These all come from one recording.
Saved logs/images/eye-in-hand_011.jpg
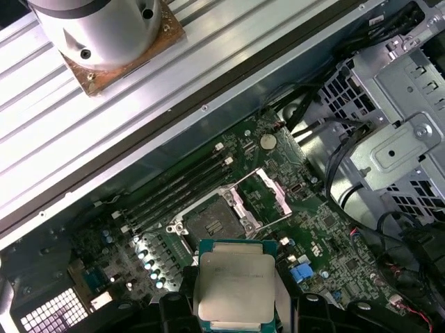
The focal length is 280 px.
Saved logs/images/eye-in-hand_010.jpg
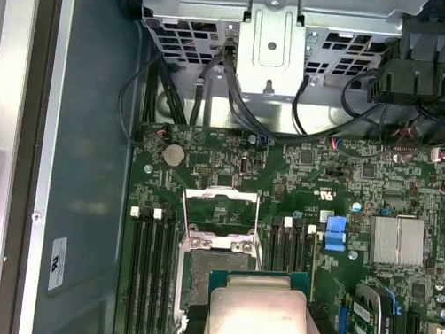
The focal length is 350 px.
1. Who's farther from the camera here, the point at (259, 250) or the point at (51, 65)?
point at (259, 250)
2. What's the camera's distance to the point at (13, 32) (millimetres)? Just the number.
377
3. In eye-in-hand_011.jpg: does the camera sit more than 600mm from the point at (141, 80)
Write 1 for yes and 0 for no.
0
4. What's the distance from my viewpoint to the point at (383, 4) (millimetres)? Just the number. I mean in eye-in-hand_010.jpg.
252
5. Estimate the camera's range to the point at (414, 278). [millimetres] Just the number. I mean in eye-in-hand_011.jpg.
320
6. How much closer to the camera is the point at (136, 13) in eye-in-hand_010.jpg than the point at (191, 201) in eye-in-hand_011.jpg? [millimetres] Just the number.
46
